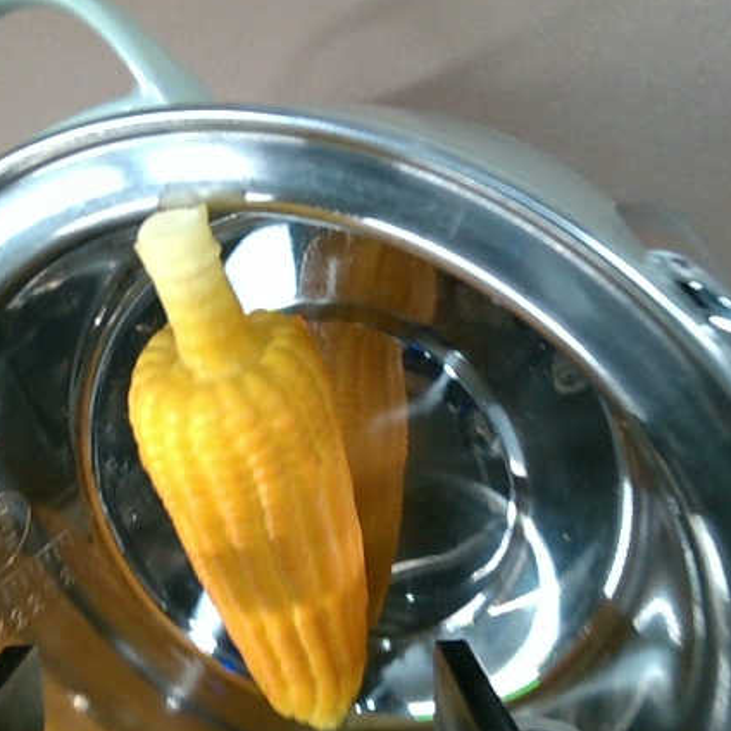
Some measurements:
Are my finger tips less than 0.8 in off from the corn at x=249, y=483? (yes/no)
no
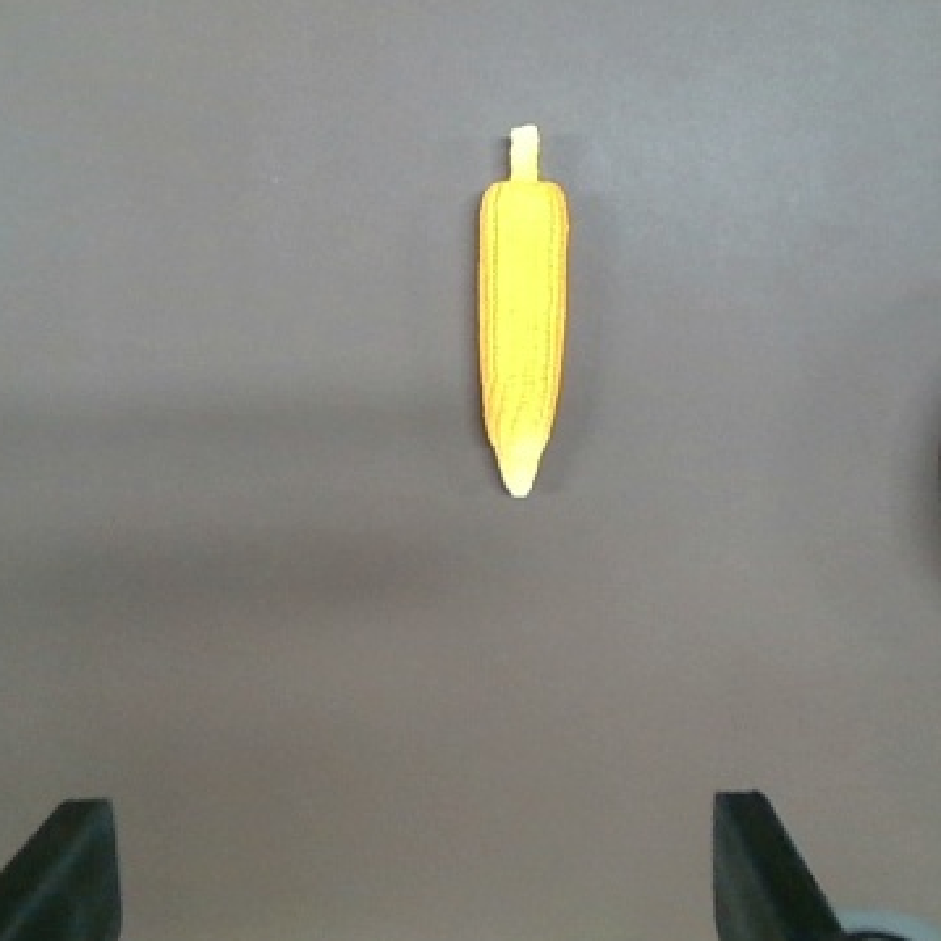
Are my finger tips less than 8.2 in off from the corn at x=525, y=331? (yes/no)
no
